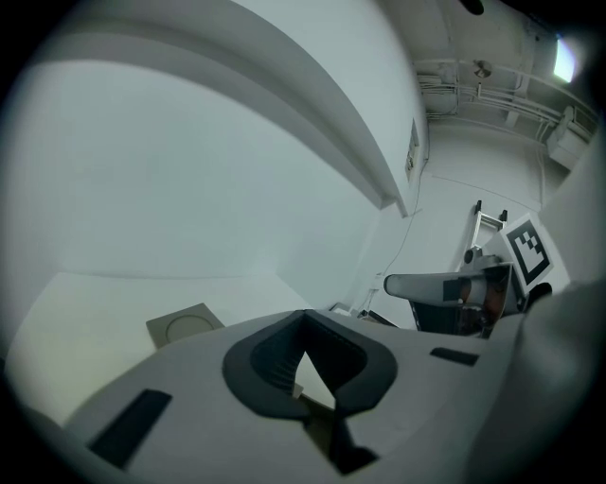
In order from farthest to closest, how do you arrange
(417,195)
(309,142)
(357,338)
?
1. (417,195)
2. (309,142)
3. (357,338)

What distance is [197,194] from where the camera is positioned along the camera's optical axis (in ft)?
1.069

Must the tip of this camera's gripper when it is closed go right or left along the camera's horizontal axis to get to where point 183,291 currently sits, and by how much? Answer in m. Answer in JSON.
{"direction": "left", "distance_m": 0.338}

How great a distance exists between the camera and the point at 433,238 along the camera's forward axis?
1.532 metres

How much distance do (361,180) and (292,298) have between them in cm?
82.8

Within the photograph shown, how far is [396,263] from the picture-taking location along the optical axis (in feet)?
5.612

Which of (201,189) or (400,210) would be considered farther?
(400,210)

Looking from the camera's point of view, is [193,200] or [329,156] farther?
[329,156]

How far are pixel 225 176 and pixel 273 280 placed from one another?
411 mm

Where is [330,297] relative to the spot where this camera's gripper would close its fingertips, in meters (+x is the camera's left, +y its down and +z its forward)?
(-0.219, 0.400, 1.001)

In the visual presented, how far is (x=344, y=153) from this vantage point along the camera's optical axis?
662mm

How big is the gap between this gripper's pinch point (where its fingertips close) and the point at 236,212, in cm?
40.3

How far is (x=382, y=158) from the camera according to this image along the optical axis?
0.672m

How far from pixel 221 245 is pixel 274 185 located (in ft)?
0.877

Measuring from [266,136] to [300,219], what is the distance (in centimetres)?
34.6

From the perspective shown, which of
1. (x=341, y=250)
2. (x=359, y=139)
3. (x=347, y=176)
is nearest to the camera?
(x=359, y=139)

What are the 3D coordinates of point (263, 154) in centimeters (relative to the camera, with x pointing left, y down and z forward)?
(12.6, -28.2, 40.9)

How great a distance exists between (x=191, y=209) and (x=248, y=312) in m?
0.322

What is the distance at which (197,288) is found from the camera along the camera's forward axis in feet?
1.150

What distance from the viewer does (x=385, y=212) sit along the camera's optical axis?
1.270 meters

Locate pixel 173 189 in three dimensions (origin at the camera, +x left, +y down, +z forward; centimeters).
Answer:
(33.2, -13.5, 28.1)

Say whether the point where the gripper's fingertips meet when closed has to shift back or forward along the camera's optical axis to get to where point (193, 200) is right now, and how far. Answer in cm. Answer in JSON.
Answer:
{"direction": "forward", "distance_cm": 21.5}

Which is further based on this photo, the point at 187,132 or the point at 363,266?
the point at 363,266

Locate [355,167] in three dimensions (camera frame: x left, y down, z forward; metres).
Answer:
(-0.314, -0.446, 0.771)

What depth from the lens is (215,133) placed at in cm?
29.8

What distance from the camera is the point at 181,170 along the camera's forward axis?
0.912 ft

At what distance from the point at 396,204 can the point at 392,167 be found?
615mm
